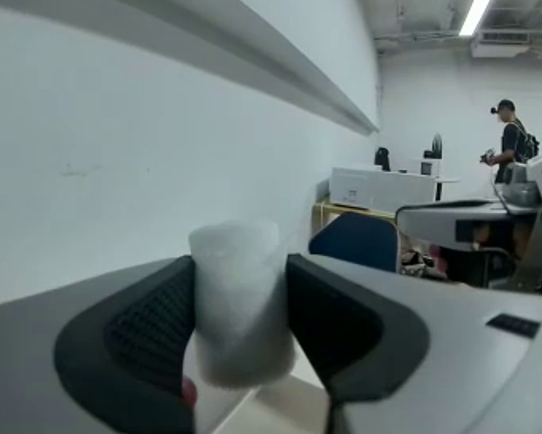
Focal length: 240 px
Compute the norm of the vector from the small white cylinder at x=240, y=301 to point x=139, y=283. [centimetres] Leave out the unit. 3.9
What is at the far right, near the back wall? It is a person wearing a dark cap and a backpack.
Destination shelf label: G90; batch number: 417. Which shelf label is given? The shelf label is G90.
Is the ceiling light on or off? On
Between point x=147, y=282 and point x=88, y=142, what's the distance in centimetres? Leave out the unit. 44.2
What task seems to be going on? Picking up or moving an object
